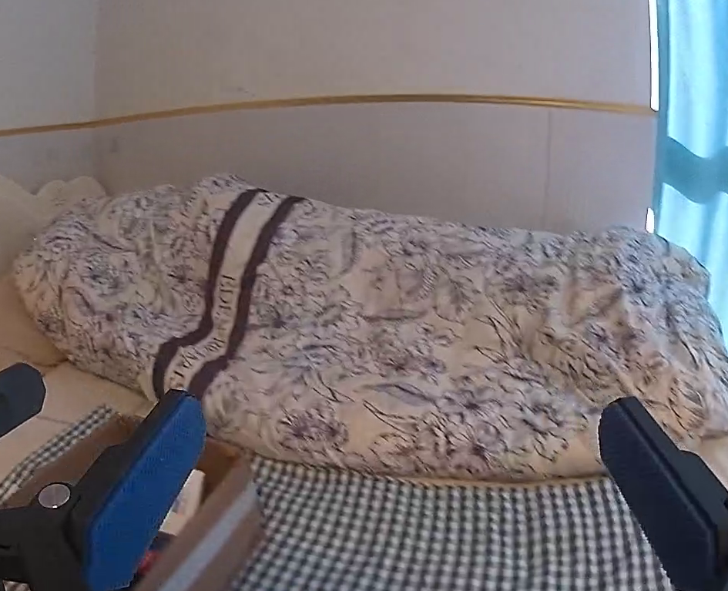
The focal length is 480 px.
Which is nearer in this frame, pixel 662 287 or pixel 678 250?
pixel 662 287

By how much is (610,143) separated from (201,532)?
133.7 centimetres

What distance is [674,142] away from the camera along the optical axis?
117.5cm

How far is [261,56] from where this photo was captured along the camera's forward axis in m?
1.39

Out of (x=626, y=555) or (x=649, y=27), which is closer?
(x=626, y=555)

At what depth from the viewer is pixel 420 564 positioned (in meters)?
0.52

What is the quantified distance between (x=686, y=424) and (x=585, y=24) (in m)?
1.11

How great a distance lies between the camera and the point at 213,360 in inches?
33.79

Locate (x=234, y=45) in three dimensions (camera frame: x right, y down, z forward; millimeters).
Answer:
(-455, -830, 1409)

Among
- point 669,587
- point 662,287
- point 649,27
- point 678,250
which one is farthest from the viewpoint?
point 649,27

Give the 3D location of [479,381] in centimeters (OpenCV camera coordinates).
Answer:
(18.6, 14.2, 75.0)

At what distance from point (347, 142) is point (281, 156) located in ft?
0.75

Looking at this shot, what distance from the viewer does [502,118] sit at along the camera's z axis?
1250mm

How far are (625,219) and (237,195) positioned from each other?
1.08m

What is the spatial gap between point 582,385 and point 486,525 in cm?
27.2

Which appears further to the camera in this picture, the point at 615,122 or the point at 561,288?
the point at 615,122

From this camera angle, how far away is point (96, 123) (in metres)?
1.65

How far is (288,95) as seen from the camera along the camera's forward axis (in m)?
1.41

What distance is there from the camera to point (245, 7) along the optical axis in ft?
4.45

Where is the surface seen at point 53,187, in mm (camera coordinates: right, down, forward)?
(-1162, -369, 1459)

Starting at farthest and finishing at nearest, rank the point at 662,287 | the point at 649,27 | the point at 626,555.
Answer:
the point at 649,27 → the point at 662,287 → the point at 626,555

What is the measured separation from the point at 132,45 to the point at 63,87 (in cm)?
32.5

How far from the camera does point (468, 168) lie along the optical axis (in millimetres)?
1322
